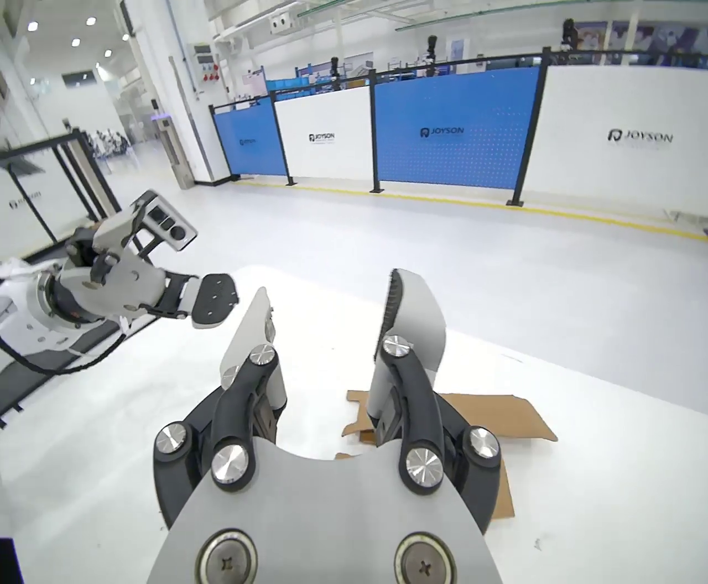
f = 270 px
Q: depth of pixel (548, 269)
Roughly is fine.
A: 5ft
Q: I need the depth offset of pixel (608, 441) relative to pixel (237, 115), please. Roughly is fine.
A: -11ft
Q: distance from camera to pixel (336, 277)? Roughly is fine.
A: 6ft
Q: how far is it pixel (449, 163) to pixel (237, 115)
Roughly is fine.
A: 10ft
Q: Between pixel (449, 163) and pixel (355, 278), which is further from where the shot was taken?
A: pixel (449, 163)
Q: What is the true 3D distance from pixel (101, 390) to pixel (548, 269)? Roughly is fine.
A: 7ft
